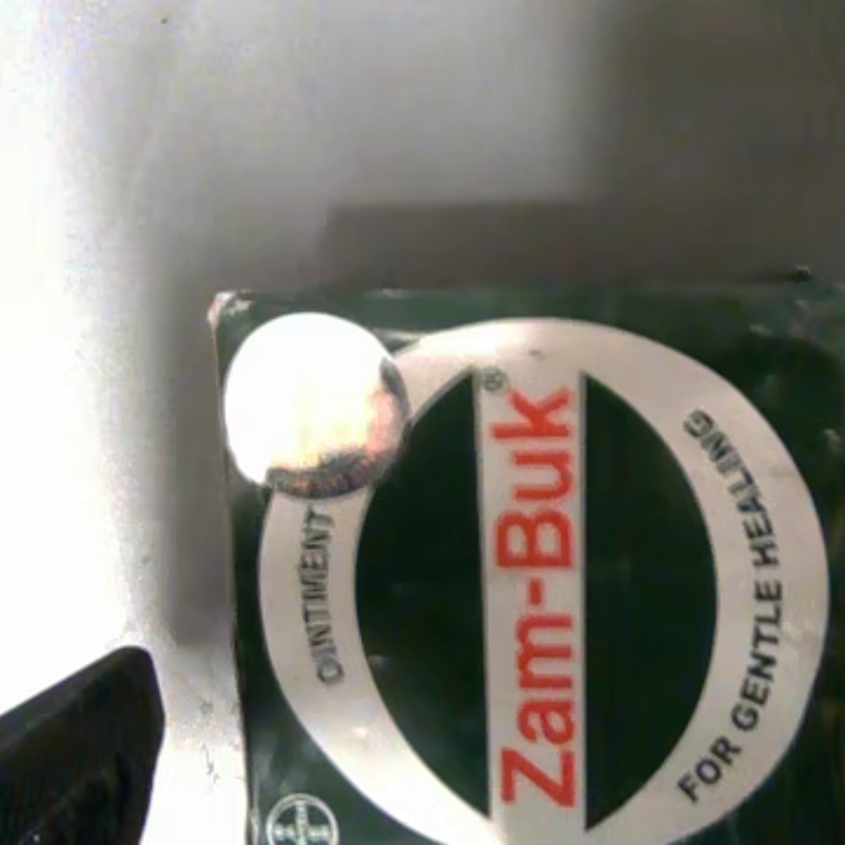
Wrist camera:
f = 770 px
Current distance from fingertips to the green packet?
3.7 cm.
